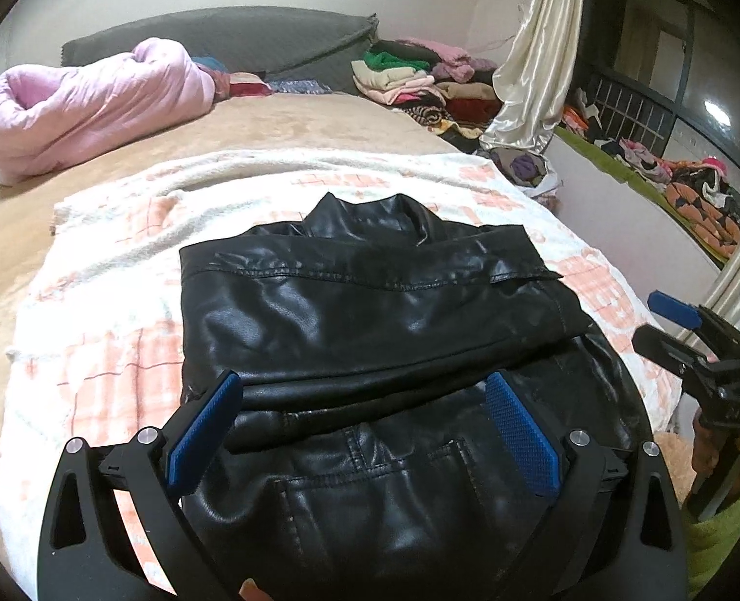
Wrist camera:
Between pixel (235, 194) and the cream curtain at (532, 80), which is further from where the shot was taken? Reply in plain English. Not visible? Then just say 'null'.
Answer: The more distant is the cream curtain at (532, 80).
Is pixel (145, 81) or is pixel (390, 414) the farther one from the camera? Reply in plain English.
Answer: pixel (145, 81)
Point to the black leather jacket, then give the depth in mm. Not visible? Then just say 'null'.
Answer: (362, 322), 240 mm
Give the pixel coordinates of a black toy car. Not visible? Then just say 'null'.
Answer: null
